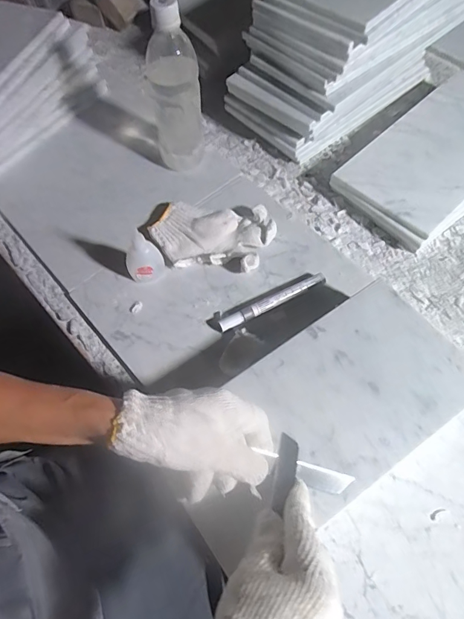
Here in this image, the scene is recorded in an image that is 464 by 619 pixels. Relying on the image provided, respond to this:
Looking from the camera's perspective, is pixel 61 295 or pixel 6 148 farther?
pixel 6 148

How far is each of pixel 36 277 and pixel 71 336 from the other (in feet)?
0.35

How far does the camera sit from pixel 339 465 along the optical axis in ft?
1.22

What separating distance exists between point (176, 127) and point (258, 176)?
0.14 m

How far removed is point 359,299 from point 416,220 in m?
0.17

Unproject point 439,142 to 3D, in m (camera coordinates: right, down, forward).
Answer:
(0.292, -0.234, 0.627)

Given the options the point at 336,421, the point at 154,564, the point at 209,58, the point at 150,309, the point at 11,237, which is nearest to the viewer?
the point at 336,421

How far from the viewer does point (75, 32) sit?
65.6cm

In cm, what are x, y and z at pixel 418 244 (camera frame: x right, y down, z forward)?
(23.6, -8.0, 55.2)

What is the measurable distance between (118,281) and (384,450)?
36.5 cm

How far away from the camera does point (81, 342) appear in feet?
1.67

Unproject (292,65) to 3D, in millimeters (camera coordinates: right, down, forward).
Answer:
(76, -318, 573)

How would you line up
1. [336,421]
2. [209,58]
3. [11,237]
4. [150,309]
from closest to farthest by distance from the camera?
[336,421] < [150,309] < [11,237] < [209,58]

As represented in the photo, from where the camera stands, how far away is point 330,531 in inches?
15.67

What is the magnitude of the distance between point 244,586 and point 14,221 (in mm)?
550

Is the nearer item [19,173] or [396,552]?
[396,552]

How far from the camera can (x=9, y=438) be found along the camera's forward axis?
0.33m

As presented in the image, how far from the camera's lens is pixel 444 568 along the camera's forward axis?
1.273 feet

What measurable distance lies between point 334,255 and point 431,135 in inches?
9.45

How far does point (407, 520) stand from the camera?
0.41 meters

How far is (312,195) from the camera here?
0.62 meters

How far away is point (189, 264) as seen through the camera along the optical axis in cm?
54.4

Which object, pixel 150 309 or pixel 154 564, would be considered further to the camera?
pixel 150 309
